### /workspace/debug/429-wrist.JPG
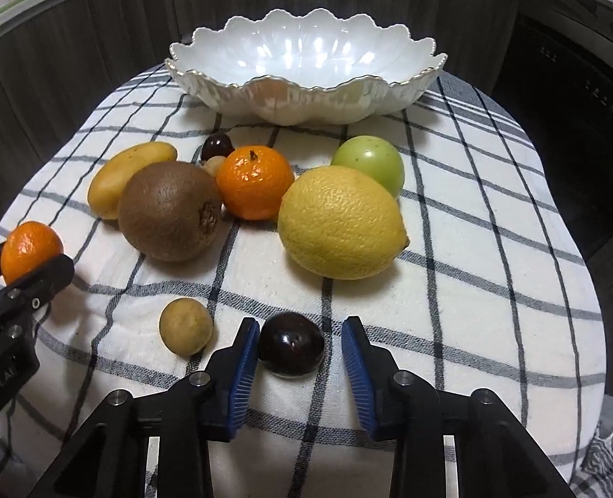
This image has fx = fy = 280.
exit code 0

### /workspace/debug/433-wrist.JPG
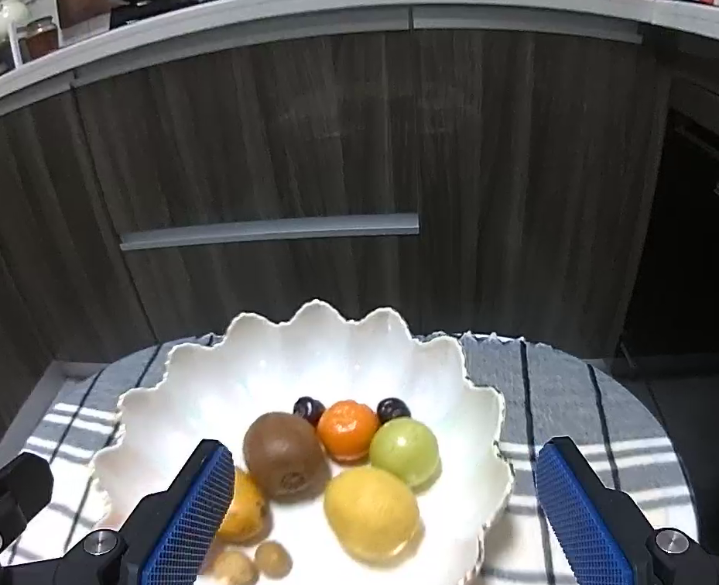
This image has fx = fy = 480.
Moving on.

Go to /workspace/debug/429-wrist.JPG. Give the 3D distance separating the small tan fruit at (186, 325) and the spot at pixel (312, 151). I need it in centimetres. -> 16.2 centimeters
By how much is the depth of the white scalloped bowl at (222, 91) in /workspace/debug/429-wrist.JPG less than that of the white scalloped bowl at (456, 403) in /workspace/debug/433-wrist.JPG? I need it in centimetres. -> 15.6 centimeters
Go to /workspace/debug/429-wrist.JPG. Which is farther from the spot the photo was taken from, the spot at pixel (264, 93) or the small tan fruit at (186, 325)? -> the spot at pixel (264, 93)
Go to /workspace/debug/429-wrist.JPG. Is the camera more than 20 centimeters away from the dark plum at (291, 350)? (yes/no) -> no
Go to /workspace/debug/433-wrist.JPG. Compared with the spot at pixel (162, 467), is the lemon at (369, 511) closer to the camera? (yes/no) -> yes
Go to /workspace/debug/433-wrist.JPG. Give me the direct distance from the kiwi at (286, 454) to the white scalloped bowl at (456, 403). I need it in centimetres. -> 12.5 centimeters
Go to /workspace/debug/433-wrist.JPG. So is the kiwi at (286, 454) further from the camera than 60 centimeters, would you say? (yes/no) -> no
